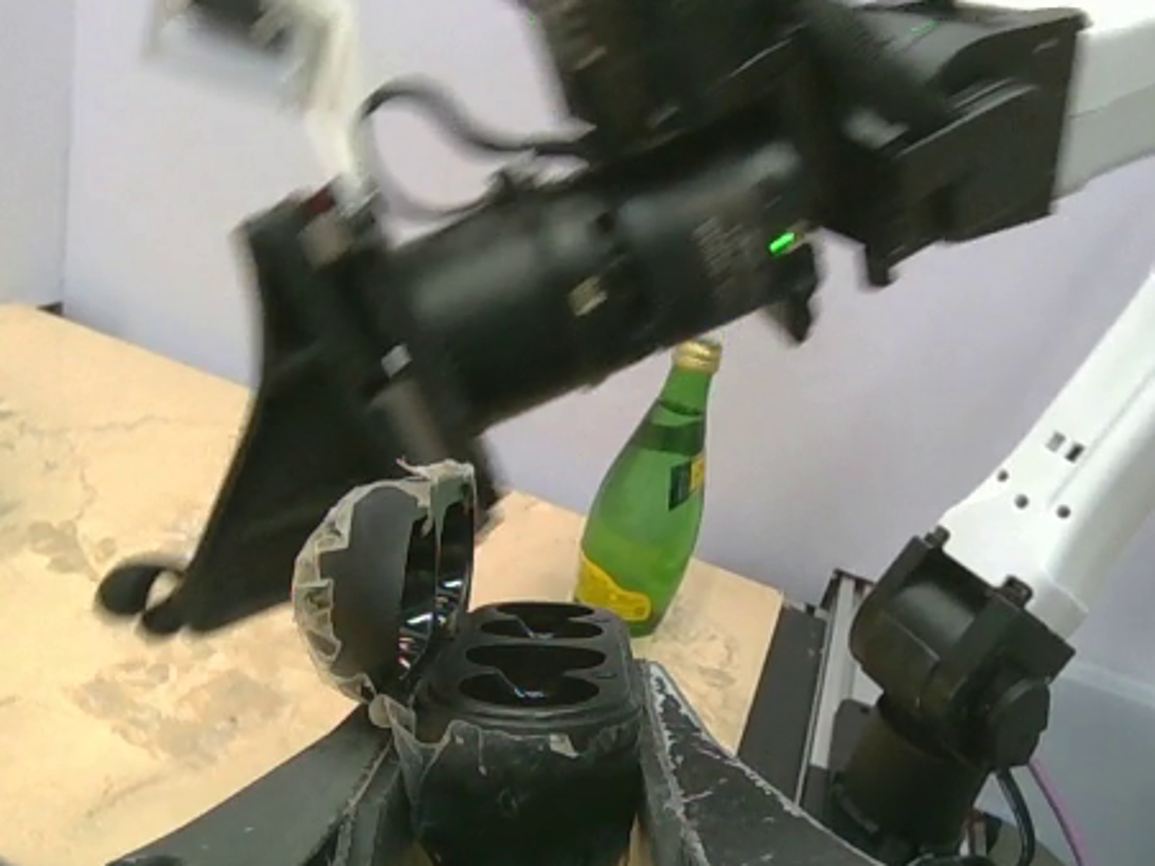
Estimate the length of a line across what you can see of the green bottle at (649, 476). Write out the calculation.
Real size: about 5.8 cm
Endpoints: (612, 462), (702, 498)
Size in the image = sqrt((702 - 612)^2 + (498 - 462)^2) = 97 px
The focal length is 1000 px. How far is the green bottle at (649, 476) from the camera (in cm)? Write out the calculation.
Distance from the camera = focal length * real size / size in the image = 1000 * 5.8 / 97 = 59.8 cm
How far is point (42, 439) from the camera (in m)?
0.66
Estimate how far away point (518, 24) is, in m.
0.70
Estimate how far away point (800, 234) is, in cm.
26.5
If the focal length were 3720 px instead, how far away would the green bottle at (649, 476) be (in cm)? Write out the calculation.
Distance from the camera = focal length * real size / size in the image = 3720 * 5.8 / 97 = 222.4 cm
